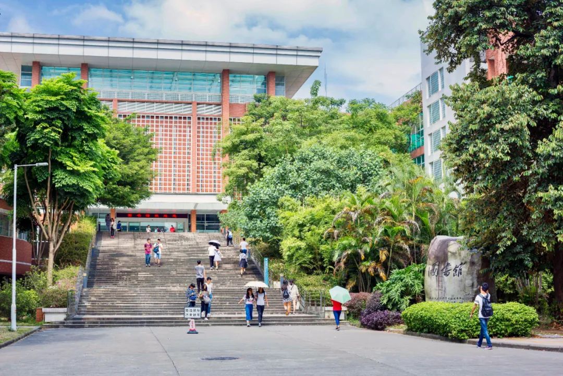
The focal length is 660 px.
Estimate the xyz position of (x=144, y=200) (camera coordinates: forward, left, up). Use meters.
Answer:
(54.28, 11.26, -1.00)

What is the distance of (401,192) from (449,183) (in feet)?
6.67

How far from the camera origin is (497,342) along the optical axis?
1616 centimetres

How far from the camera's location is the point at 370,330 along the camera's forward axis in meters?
23.1

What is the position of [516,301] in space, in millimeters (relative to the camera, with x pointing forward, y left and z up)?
(22016, -7824, -3769)

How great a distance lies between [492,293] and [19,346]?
46.1 ft

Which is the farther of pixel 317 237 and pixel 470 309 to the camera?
pixel 317 237

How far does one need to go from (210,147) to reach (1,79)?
120 feet

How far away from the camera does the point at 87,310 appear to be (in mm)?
27891

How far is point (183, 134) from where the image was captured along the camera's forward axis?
198 feet

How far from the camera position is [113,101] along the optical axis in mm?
59812

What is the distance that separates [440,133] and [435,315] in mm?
32212

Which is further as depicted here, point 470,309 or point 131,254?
point 131,254

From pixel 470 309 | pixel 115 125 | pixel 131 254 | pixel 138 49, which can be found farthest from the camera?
pixel 138 49

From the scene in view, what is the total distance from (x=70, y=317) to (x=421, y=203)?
14.8m

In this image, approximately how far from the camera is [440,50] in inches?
878

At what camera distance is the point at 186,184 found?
59906mm

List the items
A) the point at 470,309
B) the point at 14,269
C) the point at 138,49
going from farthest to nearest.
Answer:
the point at 138,49 → the point at 14,269 → the point at 470,309

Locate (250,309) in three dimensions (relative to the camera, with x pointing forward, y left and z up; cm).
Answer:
(2397, 112, -441)

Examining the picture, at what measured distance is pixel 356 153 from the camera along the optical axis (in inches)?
1441

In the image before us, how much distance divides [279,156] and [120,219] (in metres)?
24.9

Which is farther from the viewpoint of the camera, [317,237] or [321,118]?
[321,118]

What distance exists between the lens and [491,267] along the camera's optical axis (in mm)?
20203
